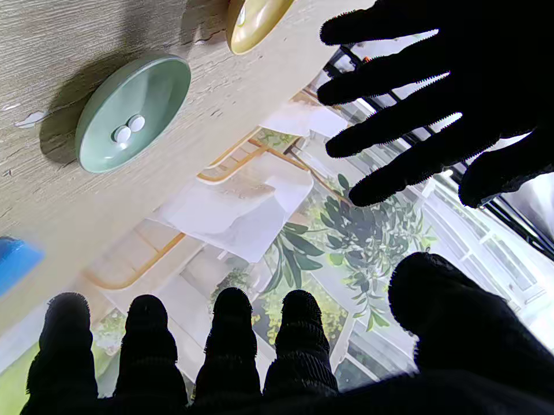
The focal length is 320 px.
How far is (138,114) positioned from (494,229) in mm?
1010

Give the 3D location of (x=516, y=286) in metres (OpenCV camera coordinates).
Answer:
(0.600, 0.200, 0.887)

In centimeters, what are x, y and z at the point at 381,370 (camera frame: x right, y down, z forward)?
(19.5, 31.1, 63.1)

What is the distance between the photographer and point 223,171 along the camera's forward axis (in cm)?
67.1

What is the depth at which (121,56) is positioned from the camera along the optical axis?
173 millimetres

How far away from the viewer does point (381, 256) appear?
0.754 metres

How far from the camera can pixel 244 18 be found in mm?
249

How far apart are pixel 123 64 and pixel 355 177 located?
2.316ft

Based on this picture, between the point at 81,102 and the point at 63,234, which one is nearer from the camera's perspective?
the point at 81,102

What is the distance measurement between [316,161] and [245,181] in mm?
206

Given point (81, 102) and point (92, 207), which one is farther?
point (92, 207)

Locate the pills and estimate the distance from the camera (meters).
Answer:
(124,131), 0.223 meters

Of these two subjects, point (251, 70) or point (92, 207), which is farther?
point (251, 70)

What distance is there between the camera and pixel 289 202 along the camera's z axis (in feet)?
2.326

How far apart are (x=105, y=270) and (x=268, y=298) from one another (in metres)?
0.298

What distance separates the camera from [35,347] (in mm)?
417

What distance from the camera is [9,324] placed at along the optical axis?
0.357 metres

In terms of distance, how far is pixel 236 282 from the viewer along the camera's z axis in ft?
1.921
